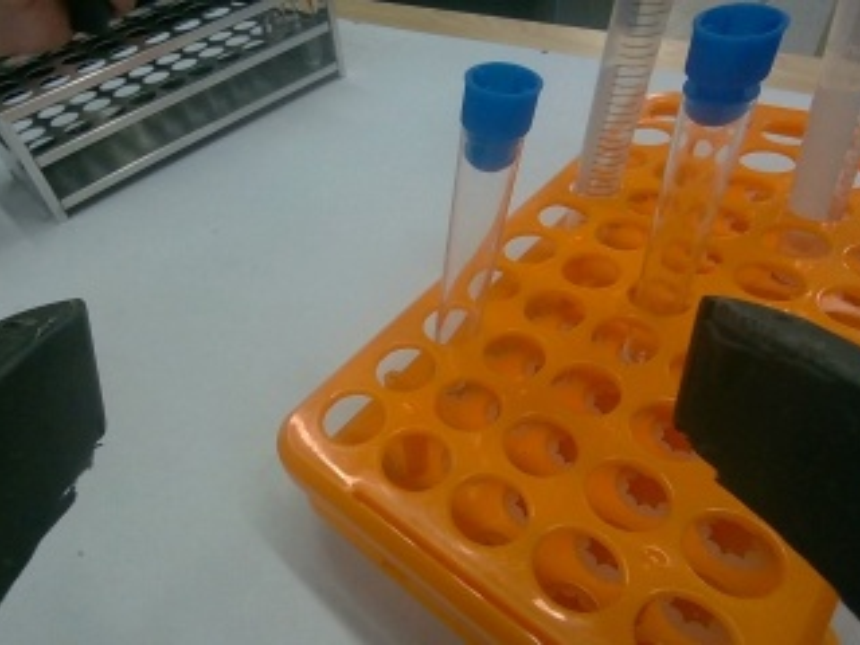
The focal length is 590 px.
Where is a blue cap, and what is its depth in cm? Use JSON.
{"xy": [737, 38], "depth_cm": 11.0}
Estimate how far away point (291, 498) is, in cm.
20.4
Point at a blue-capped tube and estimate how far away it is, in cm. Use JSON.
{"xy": [503, 87], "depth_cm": 12.7}
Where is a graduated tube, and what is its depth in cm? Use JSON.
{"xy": [839, 149], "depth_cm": 17.4}
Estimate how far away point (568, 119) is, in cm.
35.6
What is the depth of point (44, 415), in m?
0.072
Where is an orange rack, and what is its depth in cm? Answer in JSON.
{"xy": [487, 452], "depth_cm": 14.8}
